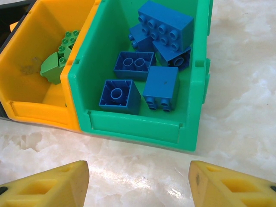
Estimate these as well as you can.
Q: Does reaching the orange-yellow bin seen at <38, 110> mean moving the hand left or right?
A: left
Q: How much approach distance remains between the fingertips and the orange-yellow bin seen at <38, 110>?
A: approx. 0.109 m
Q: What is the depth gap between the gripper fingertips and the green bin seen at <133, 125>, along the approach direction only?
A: approx. 0.066 m
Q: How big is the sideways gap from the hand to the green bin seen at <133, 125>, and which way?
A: left by 0.004 m
